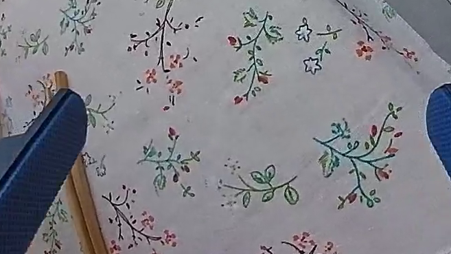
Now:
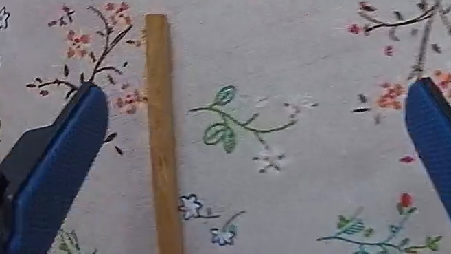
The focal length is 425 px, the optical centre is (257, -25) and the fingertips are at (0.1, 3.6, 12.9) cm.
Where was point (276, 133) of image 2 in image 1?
[108, 111]
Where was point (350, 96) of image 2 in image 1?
[133, 82]
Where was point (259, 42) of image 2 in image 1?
[96, 70]
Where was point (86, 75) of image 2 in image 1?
[42, 111]
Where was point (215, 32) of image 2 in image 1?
[81, 72]
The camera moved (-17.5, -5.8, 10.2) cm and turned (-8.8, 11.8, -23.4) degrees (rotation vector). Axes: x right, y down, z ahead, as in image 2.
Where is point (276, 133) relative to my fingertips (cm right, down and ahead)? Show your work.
Same point in image 1: (108, 111)
Lens distortion: too large to triangulate
Estimated depth: about 13.6 cm
Right of the camera: about 0.6 cm
Down from the camera: about 5.3 cm
Offset = (right, down, depth) - fingertips = (0.6, 5.3, 13.6) - (0.1, 3.6, 12.9) = (0.5, 1.7, 0.7) cm
Between the fingers? maybe
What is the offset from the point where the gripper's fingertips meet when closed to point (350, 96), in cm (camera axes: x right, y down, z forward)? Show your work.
Same point in image 1: (133, 82)
Lens distortion: small
Without the rotation = (133, 82) rotated by (8.8, -11.8, 23.4) degrees = (13, -57)
Disparity in x = 13 - 350 = -337 px
Pixels from centre = 13 - 257 = -244 px
Depth = (focal length * move right - pixels from centre * move ahead) / disparity = (425 * (-17.5) - (-244) * 10.2) / (-337) = (-7437.5 - (-2488.8)) / (-337) = -4948.7 / (-337) = 14.7 cm
Right of the camera: about 3.4 cm
Down from the camera: about 4.4 cm
Offset = (right, down, depth) - fingertips = (3.4, 4.4, 14.7) - (0.1, 3.6, 12.9) = (3.3, 0.8, 1.8) cm
Between the fingers? no
